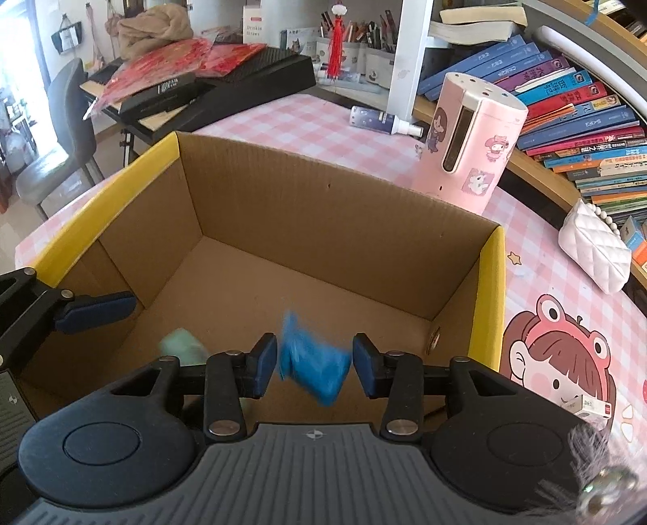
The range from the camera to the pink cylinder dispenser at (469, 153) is 21.2 centimetres.
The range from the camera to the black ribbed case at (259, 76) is 46.6 centimetres.
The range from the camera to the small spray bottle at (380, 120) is 41.5 centimetres.
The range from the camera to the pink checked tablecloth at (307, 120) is 44.6 centimetres.
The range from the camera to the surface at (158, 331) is 22.3 centimetres.
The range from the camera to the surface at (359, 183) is 17.2 centimetres.
